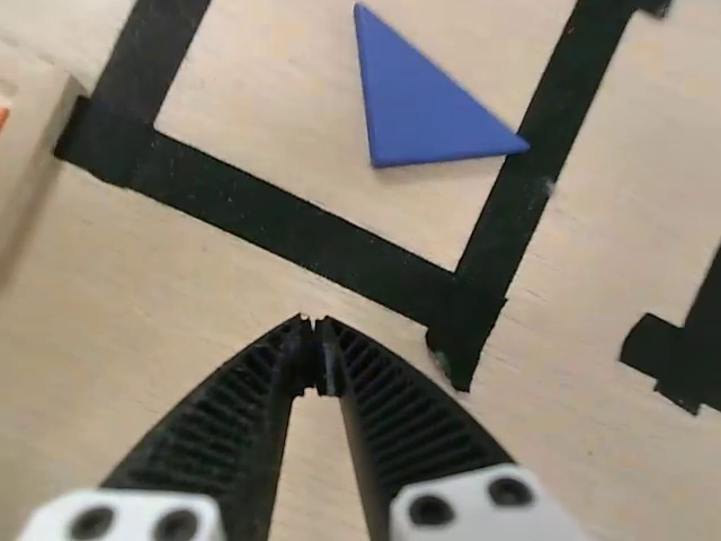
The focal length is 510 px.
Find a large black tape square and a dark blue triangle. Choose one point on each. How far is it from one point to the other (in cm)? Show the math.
Large black tape square: pixel (282, 231), depth ~ 15.4 cm
Dark blue triangle: pixel (423, 107), depth ~ 14.9 cm
Offset across the image ~ 5.5 cm
Depth offset = 15.4 - 14.9 = 0.5 cm
Straight-line distance = sqrt(offset across the image**2 + depth offset**2) = sqrt(5.5**2 + 0.5**2) = 5.5 cm
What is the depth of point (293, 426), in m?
0.157
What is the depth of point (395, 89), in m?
0.148
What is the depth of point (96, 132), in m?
0.147
